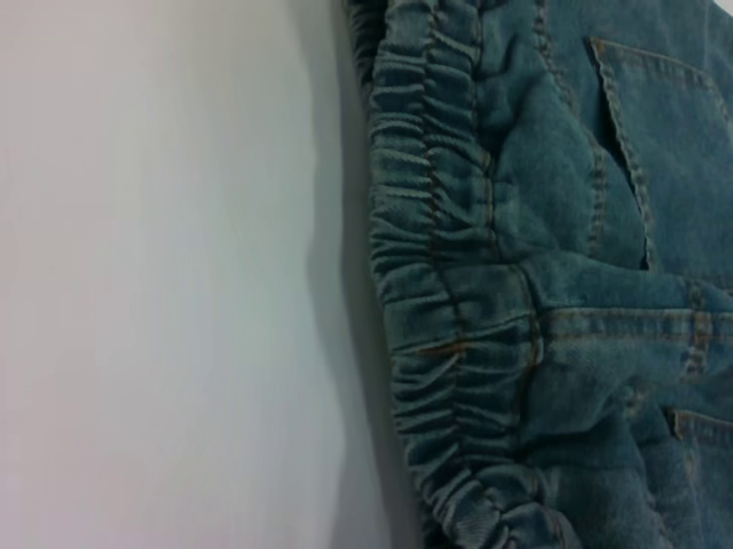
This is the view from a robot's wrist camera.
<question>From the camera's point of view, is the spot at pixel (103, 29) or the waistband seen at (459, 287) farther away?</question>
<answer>waistband seen at (459, 287)</answer>
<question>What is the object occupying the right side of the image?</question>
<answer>A denim garment</answer>
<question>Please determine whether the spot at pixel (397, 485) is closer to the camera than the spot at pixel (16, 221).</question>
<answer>Nope</answer>
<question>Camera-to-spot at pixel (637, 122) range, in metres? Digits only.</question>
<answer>0.304</answer>
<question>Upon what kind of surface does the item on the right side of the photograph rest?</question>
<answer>A plain white surface</answer>
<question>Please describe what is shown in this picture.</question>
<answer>The picture shows a blue denim garment with a gathered elastic waistband and stitched pockets, lying on a plain, pale surface.</answer>
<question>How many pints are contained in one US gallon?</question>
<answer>One US gallon contains eight US pints.</answer>
